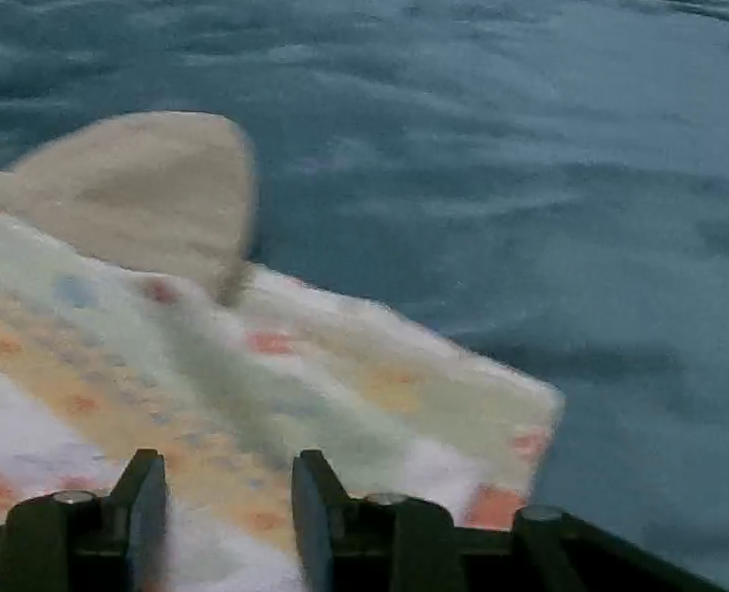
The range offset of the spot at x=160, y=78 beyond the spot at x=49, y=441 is 5.8 inches.
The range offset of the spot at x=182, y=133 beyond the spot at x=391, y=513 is 5.2 inches.
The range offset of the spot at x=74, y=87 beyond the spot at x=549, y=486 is 4.9 inches.
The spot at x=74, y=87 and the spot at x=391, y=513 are 11.2 inches apart.
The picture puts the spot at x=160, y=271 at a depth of 7.7 inches.
